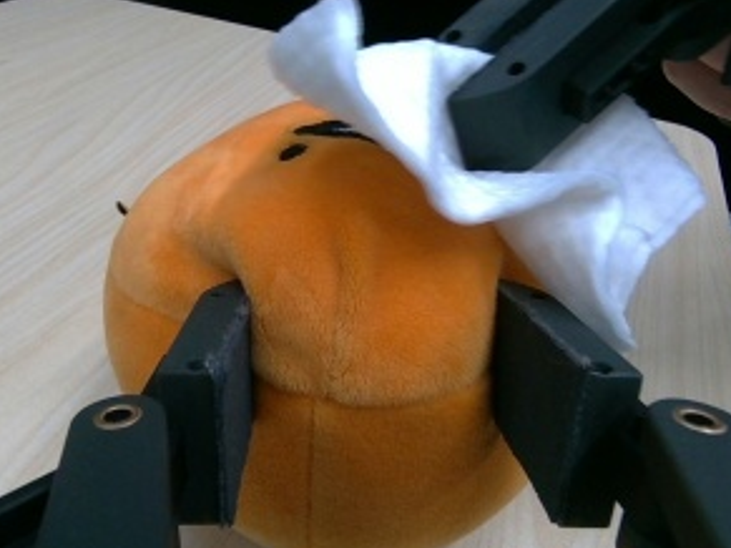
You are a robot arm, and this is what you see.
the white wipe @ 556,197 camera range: 9.9 cm
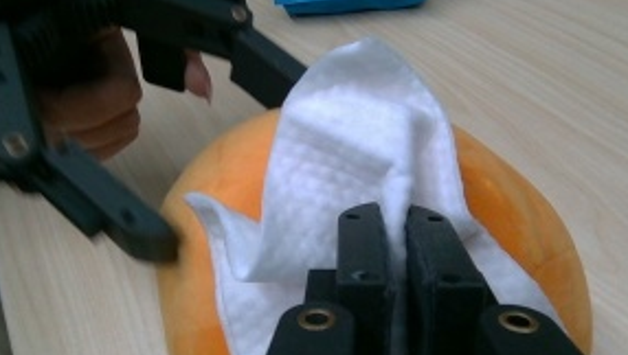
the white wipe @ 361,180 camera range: 12.3 cm
